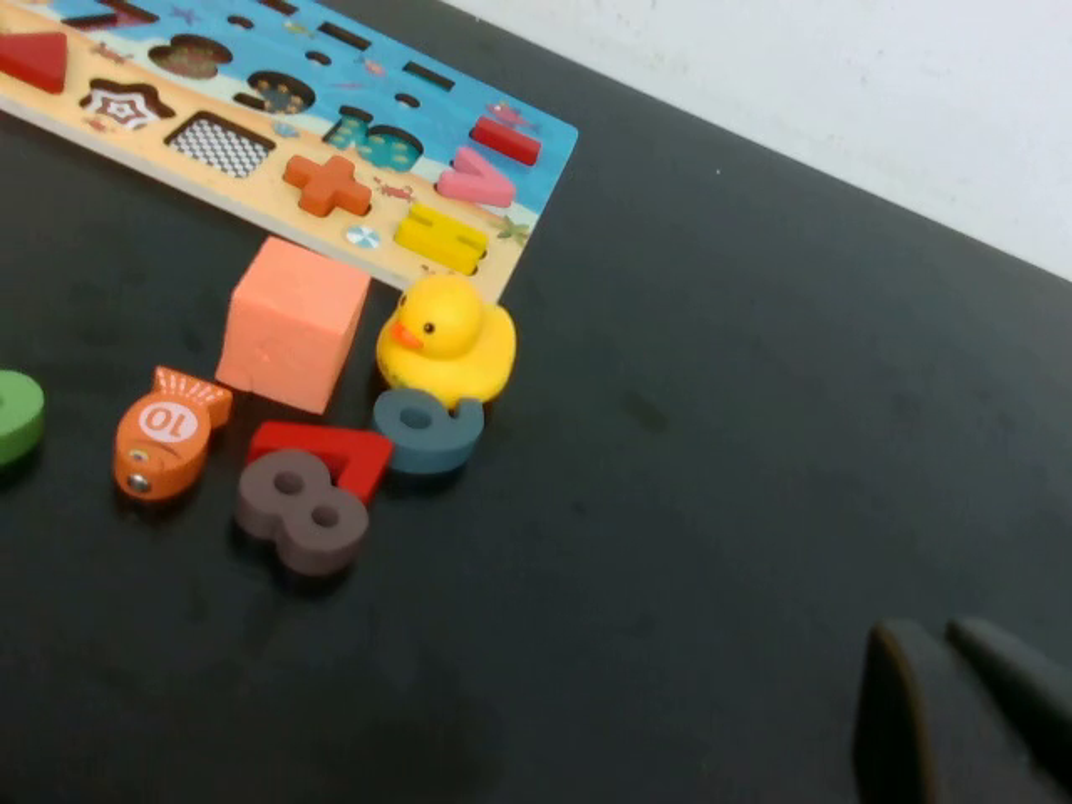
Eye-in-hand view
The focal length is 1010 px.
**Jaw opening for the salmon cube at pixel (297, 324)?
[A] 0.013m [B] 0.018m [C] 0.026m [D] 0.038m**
D

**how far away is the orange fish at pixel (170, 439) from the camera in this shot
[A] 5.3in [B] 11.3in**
B

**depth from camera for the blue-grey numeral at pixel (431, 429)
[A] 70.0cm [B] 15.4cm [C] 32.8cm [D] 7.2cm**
C

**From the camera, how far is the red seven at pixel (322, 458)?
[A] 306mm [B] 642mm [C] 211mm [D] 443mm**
A

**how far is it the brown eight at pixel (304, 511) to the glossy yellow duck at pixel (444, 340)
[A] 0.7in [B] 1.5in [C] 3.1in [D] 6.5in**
C

